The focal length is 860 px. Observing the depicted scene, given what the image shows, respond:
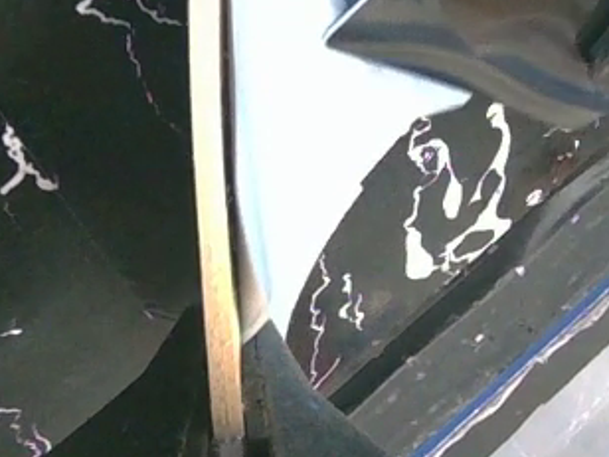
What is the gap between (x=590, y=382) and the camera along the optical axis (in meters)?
0.415

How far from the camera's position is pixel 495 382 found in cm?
33.7

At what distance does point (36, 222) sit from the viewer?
0.469ft

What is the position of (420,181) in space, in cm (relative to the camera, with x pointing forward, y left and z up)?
(21.5, -2.8, 1.2)

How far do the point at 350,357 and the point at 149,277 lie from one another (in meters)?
0.092

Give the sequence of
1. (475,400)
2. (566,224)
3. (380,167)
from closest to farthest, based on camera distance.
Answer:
(380,167)
(566,224)
(475,400)

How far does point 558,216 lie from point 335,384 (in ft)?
0.329

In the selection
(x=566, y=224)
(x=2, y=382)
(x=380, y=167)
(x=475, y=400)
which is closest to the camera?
(x=2, y=382)

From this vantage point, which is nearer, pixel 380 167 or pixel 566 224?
pixel 380 167

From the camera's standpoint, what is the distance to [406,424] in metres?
0.308

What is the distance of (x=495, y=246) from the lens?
27.9 centimetres

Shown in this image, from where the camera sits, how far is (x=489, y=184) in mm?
240

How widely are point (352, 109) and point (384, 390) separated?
0.134 m

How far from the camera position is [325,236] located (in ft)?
0.663

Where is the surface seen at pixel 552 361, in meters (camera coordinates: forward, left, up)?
(0.357, -0.100, -0.054)

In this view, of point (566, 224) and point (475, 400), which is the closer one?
point (566, 224)

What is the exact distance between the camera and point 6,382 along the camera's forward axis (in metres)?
0.161

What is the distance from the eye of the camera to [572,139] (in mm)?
257

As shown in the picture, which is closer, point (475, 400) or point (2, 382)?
point (2, 382)

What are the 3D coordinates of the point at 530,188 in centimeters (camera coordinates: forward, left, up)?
(25.8, -6.6, 1.2)

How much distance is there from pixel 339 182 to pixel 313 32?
45 mm

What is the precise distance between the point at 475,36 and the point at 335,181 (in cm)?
4.3
